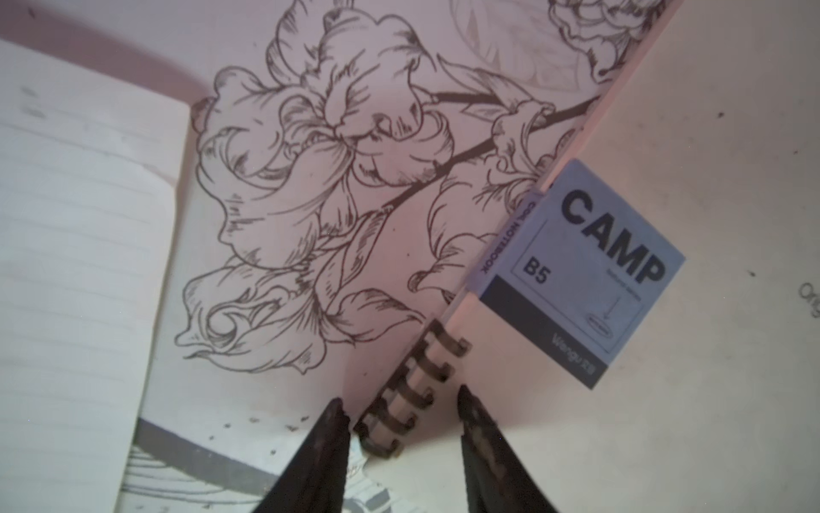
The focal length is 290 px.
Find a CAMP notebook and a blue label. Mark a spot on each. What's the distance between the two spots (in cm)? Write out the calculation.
CAMP notebook: at (710, 155), depth ≈ 10.3 cm
Blue label: at (590, 266), depth ≈ 10.1 cm
Gap in the image plane ≈ 5.7 cm
Depth gap = 10.3 − 10.1 = 0.2 cm
Straight-line distance = √(gap in the image plane² + depth gap²) = √(5.7² + 0.2²) = 5.7 cm
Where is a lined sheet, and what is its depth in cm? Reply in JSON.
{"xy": [80, 266], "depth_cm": 8.9}
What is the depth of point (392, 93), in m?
0.097
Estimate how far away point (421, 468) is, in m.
0.104
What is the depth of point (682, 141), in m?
0.103
